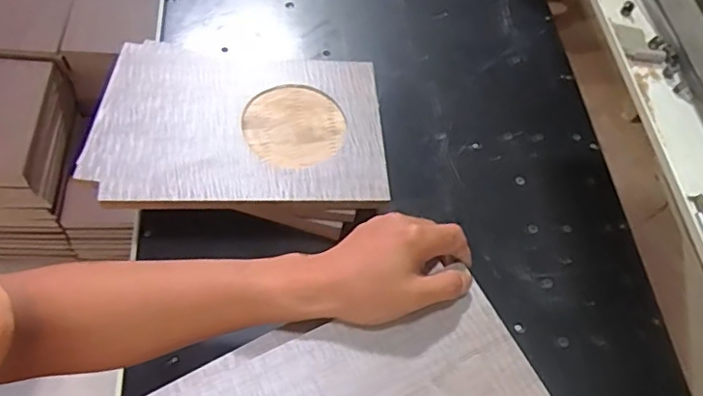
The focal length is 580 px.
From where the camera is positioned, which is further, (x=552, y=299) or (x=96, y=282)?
(x=552, y=299)

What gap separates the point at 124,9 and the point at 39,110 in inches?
14.48

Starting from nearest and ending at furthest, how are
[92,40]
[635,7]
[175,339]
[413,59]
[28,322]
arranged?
1. [28,322]
2. [175,339]
3. [635,7]
4. [413,59]
5. [92,40]

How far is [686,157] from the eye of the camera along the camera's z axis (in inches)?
20.40

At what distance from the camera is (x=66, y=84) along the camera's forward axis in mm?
1372

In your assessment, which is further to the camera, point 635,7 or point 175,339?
point 635,7

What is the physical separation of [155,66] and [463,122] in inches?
15.82

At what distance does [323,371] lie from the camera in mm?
440

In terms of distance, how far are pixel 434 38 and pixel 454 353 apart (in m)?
0.555

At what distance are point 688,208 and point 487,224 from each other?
0.834 ft

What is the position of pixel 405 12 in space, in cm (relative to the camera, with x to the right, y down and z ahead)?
(8.3, -28.9, 90.8)

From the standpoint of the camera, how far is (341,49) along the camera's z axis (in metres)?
0.844

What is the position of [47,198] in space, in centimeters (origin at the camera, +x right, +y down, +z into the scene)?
(-64.8, 0.1, 124.6)

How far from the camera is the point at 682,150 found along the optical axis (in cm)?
52.5

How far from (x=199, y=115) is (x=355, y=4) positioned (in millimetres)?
364

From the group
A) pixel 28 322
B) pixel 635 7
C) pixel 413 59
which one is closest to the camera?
pixel 28 322

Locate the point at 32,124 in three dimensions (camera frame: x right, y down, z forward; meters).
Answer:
(-0.744, -0.172, 1.362)

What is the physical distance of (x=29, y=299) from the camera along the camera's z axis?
1.365ft

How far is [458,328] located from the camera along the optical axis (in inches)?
18.56

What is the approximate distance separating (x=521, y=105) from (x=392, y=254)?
464mm

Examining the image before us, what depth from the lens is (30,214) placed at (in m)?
1.278

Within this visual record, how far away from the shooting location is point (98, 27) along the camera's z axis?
1.540 meters

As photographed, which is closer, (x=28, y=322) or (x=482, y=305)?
(x=28, y=322)
